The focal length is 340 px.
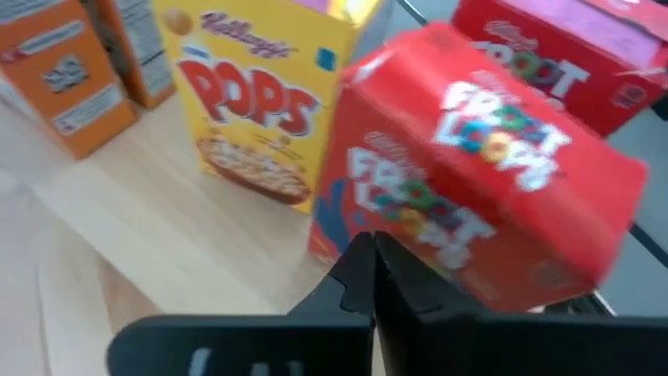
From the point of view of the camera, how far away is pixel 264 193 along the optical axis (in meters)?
0.19

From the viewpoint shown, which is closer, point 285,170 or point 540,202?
point 540,202

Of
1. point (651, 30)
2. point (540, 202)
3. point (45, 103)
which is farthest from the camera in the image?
point (45, 103)

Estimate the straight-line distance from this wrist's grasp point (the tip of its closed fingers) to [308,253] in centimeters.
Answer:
8.0

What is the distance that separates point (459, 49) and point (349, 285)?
7.1 centimetres

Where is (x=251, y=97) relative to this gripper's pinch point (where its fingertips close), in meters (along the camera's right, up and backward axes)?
(-0.044, 0.054, -0.022)

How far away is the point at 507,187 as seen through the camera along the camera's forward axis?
0.08m

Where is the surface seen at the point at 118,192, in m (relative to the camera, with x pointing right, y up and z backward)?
(-0.122, -0.002, -0.186)

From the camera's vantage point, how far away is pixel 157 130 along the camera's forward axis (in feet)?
0.69

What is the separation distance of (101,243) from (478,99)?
0.605 ft

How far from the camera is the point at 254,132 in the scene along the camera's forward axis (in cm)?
14.8

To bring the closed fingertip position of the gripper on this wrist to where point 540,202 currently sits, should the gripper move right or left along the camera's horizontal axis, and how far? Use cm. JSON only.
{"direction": "right", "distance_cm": 3.5}

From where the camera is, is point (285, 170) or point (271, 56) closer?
point (271, 56)

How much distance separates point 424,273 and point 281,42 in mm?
82

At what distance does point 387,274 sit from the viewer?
0.08 metres

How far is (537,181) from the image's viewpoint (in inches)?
3.04

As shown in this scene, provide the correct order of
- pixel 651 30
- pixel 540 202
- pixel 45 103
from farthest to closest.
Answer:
1. pixel 45 103
2. pixel 651 30
3. pixel 540 202

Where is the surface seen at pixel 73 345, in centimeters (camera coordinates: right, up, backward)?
(-21.1, -12.4, -26.7)

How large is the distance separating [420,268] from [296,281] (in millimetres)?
110

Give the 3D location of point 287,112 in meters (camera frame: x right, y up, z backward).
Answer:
(-0.019, 0.030, -0.130)

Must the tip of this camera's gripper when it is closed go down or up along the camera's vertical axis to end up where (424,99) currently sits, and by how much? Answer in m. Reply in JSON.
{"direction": "up", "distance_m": 0.041}

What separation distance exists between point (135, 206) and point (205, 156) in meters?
0.05

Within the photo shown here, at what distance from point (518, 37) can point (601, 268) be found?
0.263ft

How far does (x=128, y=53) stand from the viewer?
0.600ft

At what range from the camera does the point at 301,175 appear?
162 mm

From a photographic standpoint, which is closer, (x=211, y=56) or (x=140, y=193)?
(x=211, y=56)

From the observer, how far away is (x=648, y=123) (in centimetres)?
185.5
